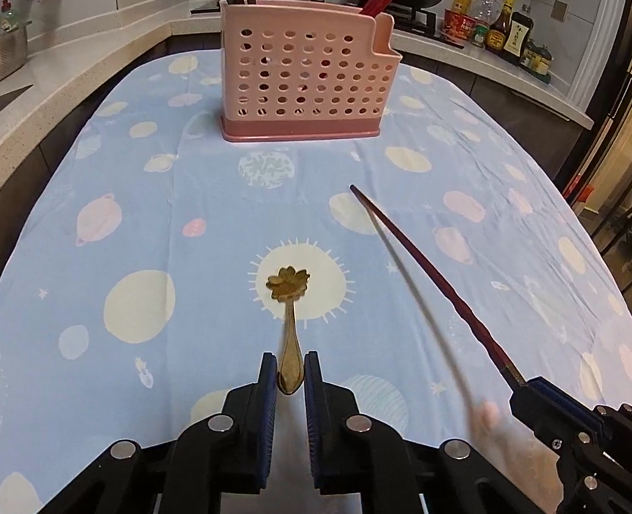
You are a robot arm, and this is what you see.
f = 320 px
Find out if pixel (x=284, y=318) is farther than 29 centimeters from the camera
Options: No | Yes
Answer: No
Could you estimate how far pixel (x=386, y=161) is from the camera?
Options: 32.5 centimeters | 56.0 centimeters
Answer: 32.5 centimeters
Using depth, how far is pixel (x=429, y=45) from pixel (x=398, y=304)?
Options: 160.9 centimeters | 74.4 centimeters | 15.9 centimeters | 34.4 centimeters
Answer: 74.4 centimeters
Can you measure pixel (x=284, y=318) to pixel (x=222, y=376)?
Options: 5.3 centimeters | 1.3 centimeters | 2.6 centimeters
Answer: 5.3 centimeters
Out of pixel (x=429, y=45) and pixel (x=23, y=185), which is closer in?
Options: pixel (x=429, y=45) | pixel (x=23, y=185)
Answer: pixel (x=23, y=185)
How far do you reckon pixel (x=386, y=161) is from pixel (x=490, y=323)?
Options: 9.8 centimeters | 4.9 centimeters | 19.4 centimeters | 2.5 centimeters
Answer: 19.4 centimeters
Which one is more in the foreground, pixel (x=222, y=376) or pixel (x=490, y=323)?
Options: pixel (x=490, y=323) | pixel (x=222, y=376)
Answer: pixel (x=222, y=376)
